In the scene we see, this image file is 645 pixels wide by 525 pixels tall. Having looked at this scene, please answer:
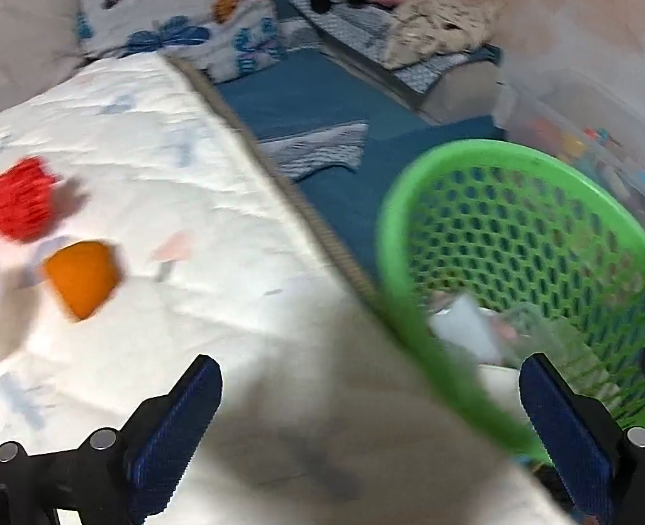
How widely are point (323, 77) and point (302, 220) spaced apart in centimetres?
91.1

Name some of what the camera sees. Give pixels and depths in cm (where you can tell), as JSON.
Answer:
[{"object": "white mattress", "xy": [117, 138], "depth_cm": 29.1}, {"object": "red ball", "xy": [14, 198]}]

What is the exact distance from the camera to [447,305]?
39.2cm

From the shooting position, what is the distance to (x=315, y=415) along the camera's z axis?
166mm

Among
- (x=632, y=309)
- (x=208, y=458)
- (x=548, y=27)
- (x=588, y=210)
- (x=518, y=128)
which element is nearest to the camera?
(x=208, y=458)

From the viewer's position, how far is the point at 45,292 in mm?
195

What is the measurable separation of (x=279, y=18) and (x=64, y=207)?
1108 millimetres

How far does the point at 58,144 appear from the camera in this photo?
287 mm

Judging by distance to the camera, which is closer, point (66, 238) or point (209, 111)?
point (66, 238)

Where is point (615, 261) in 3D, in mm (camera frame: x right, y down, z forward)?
(271, 1, 286)

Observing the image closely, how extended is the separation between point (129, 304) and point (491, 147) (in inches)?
11.58

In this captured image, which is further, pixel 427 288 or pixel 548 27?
pixel 548 27

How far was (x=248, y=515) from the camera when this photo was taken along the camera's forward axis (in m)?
0.136

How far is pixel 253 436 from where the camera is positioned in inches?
6.24

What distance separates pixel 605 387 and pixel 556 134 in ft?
1.358

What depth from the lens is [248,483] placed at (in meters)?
0.145

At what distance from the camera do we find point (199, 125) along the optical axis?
0.300 m

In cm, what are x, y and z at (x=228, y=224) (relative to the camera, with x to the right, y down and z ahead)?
(-5.8, -2.3, 23.5)
